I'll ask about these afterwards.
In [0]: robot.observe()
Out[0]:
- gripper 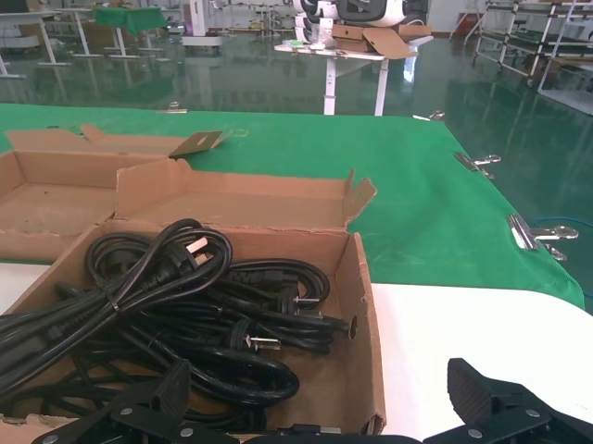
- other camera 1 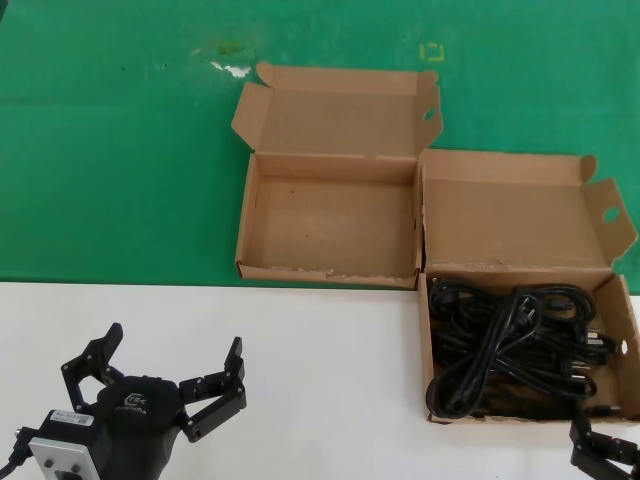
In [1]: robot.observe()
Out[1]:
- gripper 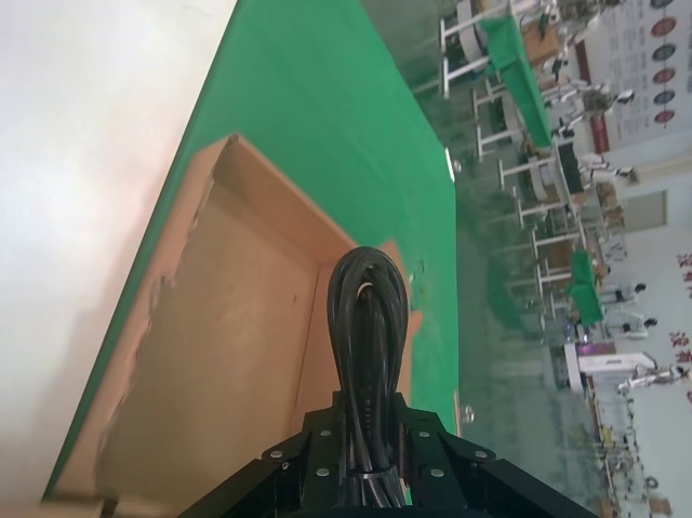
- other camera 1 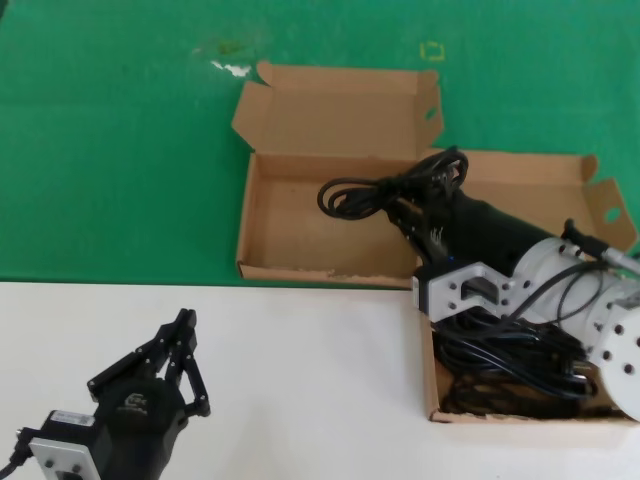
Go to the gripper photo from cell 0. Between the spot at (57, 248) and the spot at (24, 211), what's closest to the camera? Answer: spot at (57, 248)
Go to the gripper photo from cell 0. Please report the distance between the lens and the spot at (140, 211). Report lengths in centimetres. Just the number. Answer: 40
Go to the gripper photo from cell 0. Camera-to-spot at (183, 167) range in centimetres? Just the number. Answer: 52
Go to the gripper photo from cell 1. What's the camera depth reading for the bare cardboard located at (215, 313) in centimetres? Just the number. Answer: 32
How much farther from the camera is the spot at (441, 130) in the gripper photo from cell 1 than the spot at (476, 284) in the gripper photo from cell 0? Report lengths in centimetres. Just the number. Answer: 374
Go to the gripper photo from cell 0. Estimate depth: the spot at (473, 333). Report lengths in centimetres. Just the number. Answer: 30
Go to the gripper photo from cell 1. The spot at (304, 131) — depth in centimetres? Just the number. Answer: 48
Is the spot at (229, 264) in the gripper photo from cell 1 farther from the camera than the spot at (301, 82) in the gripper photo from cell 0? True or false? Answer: False.
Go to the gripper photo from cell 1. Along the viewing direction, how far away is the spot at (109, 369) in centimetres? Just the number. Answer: 23
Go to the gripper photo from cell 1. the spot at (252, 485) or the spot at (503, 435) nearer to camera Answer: spot at (252, 485)
